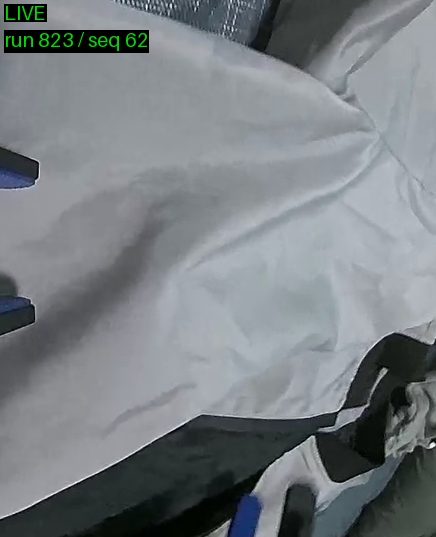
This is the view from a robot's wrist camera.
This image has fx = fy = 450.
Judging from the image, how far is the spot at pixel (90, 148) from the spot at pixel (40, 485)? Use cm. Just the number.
11.0
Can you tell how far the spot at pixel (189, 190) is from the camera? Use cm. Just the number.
14.4
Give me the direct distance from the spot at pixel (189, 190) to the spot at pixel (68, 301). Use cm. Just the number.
5.2
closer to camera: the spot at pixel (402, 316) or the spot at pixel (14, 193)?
spot at pixel (14, 193)
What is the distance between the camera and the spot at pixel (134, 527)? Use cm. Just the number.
25.6
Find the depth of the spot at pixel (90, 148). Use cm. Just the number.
12.2
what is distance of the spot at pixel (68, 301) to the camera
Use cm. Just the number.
13.7
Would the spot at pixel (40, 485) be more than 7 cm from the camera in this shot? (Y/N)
Y
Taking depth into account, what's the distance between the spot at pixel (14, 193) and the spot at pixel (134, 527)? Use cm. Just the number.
23.5
